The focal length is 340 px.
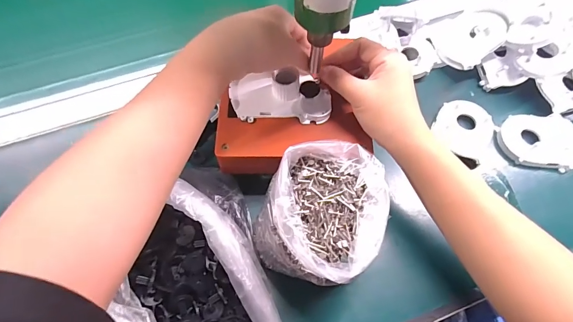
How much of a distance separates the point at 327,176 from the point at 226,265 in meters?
0.115

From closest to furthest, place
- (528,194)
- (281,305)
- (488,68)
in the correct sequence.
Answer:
1. (281,305)
2. (528,194)
3. (488,68)

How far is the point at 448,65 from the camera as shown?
43.9cm

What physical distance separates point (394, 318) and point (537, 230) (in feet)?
0.484

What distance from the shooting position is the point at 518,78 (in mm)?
431

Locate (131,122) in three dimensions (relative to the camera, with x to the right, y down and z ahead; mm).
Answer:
(-92, -23, 201)

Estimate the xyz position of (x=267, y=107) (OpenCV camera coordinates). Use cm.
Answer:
(-1.9, -5.4, 33.8)

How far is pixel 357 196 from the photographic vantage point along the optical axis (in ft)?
0.955

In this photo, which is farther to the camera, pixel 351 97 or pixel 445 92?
pixel 445 92

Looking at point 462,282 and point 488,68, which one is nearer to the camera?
point 462,282

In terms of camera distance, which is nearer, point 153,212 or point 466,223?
point 153,212

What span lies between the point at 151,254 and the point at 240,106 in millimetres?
162

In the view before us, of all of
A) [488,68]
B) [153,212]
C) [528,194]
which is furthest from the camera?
[488,68]

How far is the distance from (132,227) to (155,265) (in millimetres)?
125

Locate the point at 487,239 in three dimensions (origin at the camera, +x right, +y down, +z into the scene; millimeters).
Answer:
(162, 63, 272)

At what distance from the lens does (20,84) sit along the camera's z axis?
453mm

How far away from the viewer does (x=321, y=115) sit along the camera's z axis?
13.02 inches

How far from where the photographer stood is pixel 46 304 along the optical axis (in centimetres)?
16.1

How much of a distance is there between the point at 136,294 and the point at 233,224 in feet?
0.322

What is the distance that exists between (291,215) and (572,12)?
0.445m

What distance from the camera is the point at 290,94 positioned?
13.34 inches

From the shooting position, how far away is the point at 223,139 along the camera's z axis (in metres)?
0.324

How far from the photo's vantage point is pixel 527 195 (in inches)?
14.85
